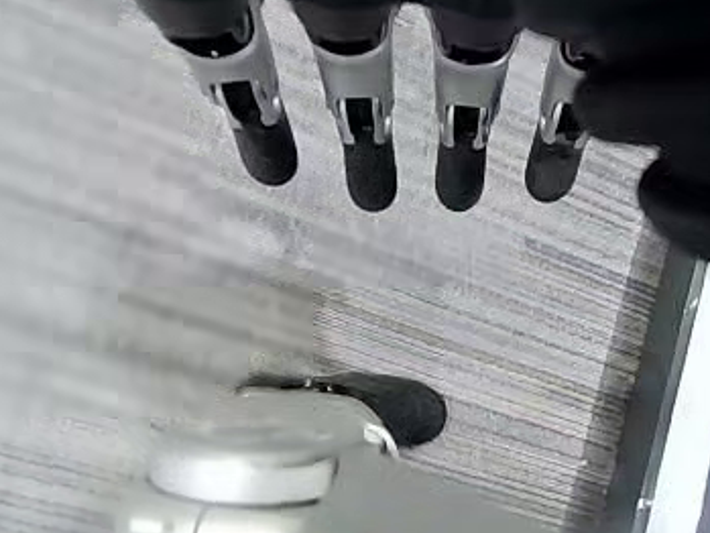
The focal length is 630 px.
How far does the camera sit from pixel (269, 424)? Give it in cm. Answer in JSON.
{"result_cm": 25.2}
How far apart are pixel (255, 96) and pixel (269, 424) in real space, point to point? Give it in cm. Answer in JSON.
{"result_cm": 14.1}
Which one is closer up, pixel (352, 509) or pixel (352, 180)? Answer in JSON.
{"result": "pixel (352, 509)"}
